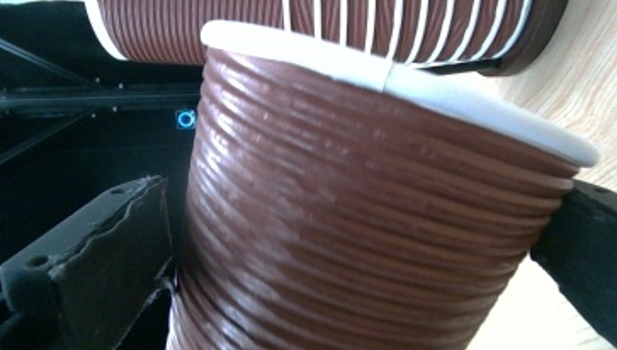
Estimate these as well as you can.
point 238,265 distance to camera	6.9 cm.
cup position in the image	367,220
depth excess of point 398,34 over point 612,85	4.2 cm.
